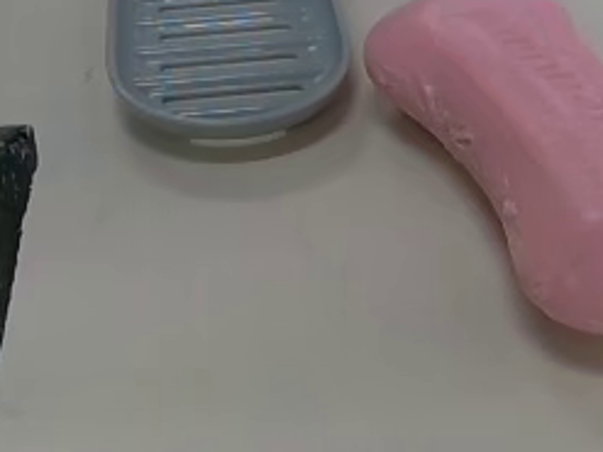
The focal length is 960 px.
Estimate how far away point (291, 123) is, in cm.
19.7
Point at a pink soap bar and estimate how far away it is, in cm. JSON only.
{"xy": [489, 62], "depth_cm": 18.2}
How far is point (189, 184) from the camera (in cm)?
19.6
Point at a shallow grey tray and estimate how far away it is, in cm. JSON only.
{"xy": [228, 47], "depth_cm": 21.0}
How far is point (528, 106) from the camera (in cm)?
17.0
